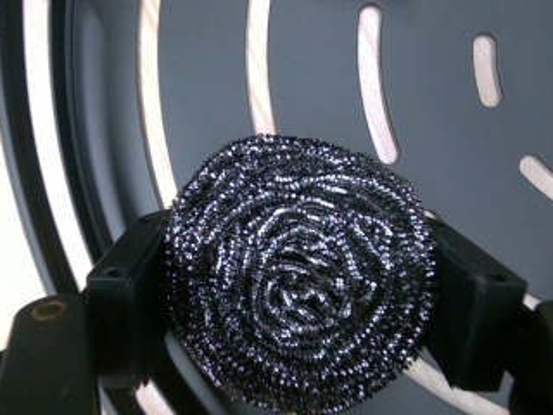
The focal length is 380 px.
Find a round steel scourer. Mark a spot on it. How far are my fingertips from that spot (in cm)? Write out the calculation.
Where the fingertips would meet: at (277, 229), depth ~ 11.2 cm
Round steel scourer: at (301, 263), depth ~ 6.2 cm
Forward = object depth - fingertip depth = 6.2 - 11.2 = -5.0 cm
Right of the fingertips ~ 0.0 cm
Down from the fingertips ~ 0.3 cm
Distance = sqrt(forward**2 + right**2 + down**2) = sqrt((-5.0)**2 + 0.0**2 + 0.3**2) = 5.0 cm
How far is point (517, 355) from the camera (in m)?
0.064
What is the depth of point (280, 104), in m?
0.141
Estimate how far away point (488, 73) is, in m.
0.135
